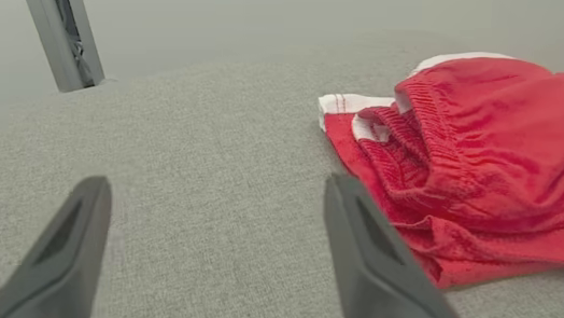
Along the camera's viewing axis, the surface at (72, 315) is 79 mm out.
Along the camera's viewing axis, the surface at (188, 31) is 750 mm out.
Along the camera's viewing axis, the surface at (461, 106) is 295 mm out.
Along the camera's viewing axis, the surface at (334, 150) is 336 mm out.
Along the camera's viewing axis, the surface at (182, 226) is 281 mm out.
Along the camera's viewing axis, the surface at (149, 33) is 736 mm out.
